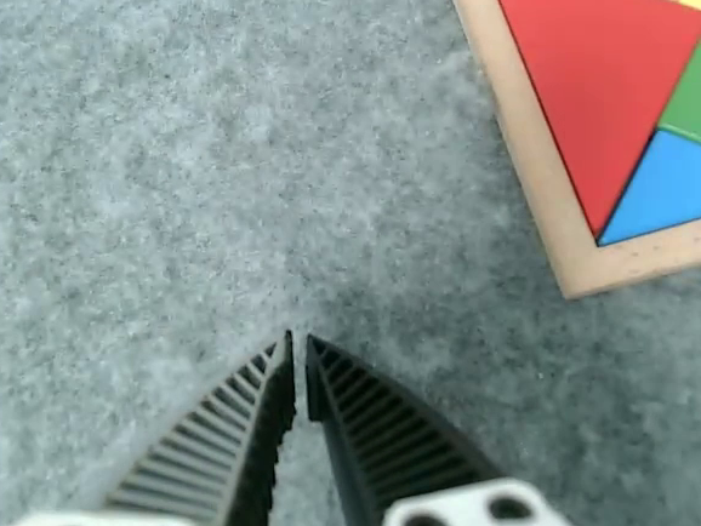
Query: Estimate depth: point (x=306, y=156).
Result: Approximately 164 mm.
Query: If I drew a straight line from point (x=320, y=278) to point (x=558, y=503), how long would it be?
Result: Approximately 82 mm.
Query: depth of point (x=421, y=62)
Result: Approximately 163 mm.
Query: For this image, determine the depth of point (x=152, y=267).
Result: Approximately 166 mm.
